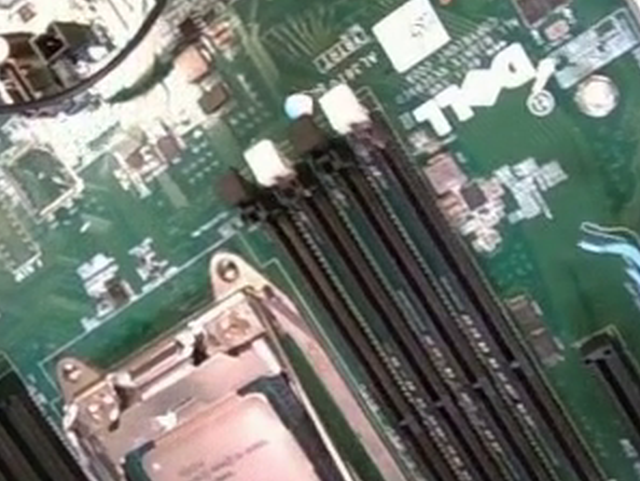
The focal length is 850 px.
### If I'm looking through this camera, how far away is the cpu @ (240, 475), in inches?
Approximately 8.4 in.

### Say the depth of the metal-framed socket @ (95, 393). I need it in inches.
It's roughly 8.9 in from the lens.

### From the camera, how far is the green motherboard @ (132, 199), in inches?
It's roughly 8.5 in from the lens.

### What's the range from the camera to the surface at (231, 410), in inches?
Looks like 8.3 in.

### Find which of the surface at (481, 249) and the surface at (29, 281) lies farther from the camera.
The more distant is the surface at (29, 281).

### Give an estimate of the distance between the cpu @ (240, 475) and the green motherboard @ (132, 199). I need it in inches.
About 3.0 in, straight-line.

### Now find how far the metal-framed socket @ (95, 393) is from the surface at (606, 7). I need it in inches.
They're about 6.1 in apart.

### Determine whether the surface at (419, 413) is located at a distance greater than 10 in from the camera.
No

